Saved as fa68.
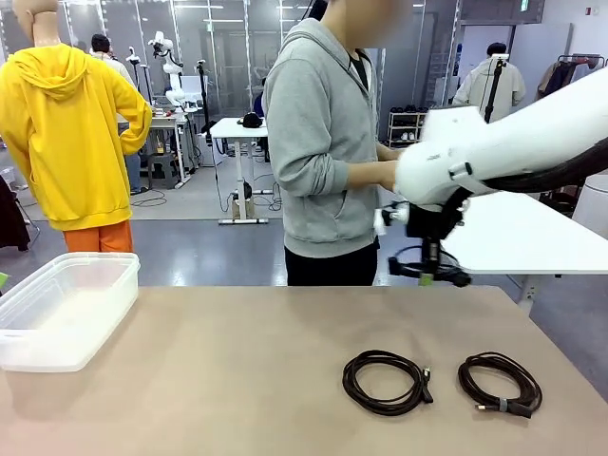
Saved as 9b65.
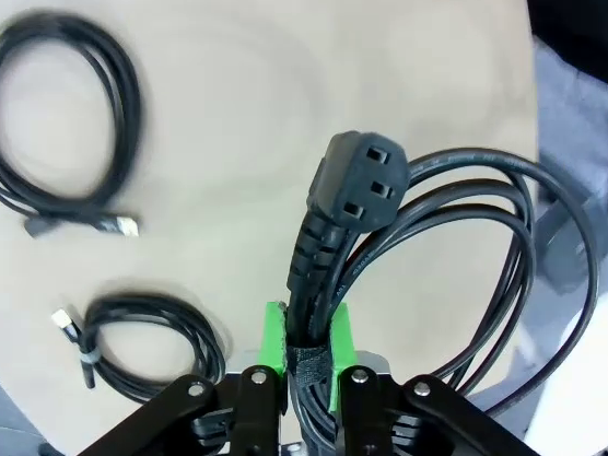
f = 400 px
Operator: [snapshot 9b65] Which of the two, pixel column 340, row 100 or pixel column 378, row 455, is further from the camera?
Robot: pixel column 340, row 100
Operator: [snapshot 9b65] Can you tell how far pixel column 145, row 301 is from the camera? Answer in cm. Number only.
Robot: 29.6
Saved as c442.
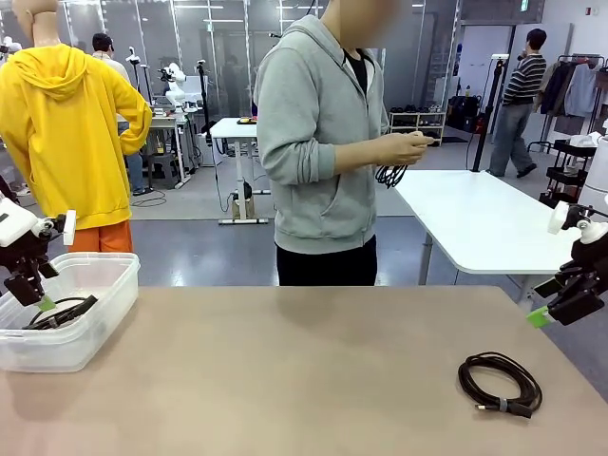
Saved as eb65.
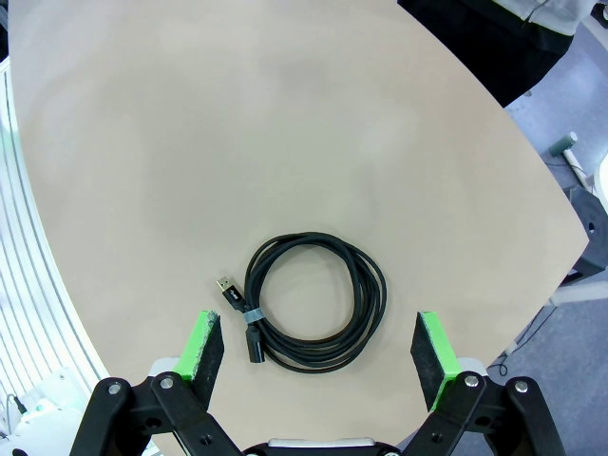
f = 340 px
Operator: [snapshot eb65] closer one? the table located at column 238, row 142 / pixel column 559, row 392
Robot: table located at column 238, row 142
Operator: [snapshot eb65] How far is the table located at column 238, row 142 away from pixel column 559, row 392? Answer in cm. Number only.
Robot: 164.2
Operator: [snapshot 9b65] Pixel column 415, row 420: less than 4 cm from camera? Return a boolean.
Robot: False
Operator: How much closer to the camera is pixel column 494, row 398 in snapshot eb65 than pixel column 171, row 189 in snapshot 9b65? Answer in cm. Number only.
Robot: 18.3
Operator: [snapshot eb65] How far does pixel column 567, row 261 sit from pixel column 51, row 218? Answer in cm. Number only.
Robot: 66.6
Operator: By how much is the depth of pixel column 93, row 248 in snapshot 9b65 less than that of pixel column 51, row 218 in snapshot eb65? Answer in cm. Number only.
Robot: 6.0
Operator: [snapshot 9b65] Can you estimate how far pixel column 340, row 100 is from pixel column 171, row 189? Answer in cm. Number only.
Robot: 13.4
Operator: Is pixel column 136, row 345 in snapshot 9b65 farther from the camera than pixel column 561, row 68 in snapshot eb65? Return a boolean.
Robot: False
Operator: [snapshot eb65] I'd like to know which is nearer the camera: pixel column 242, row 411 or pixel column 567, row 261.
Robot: pixel column 242, row 411
